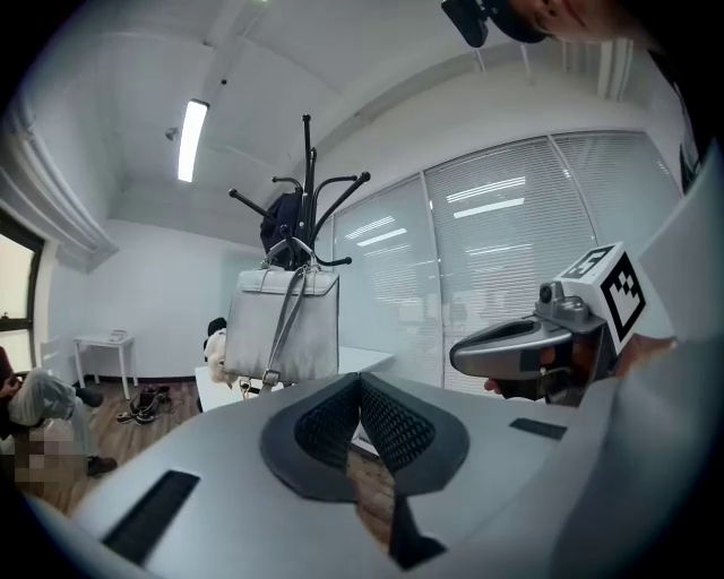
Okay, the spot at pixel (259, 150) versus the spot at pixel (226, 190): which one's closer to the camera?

spot at pixel (259, 150)

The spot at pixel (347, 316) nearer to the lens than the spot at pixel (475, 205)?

No

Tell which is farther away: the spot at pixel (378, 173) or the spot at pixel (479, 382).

spot at pixel (378, 173)

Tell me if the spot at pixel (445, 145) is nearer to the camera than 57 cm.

No

